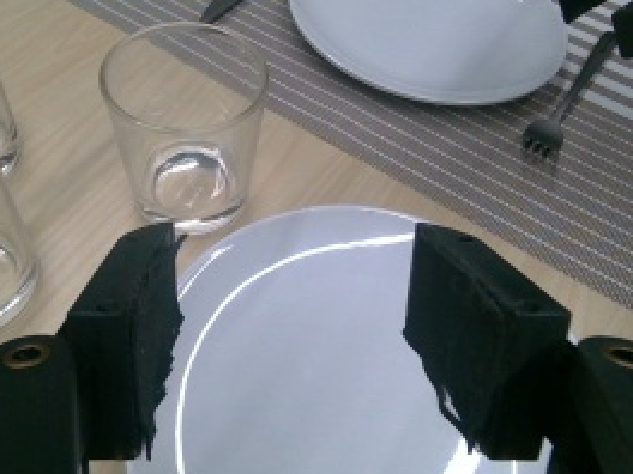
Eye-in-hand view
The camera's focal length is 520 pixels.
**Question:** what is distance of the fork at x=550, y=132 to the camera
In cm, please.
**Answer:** 35.7 cm

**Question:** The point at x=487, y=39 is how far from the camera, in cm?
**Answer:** 40.3 cm

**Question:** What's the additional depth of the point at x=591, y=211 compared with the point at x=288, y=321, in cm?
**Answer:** 7.9 cm

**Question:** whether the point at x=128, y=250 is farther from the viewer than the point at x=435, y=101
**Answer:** No

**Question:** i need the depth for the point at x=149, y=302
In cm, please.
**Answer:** 8.0 cm

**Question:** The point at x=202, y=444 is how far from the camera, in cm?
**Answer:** 21.2 cm

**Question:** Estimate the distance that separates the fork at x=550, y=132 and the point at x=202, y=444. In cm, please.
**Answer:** 28.9 cm

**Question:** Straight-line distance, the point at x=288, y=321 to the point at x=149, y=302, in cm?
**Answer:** 17.4 cm

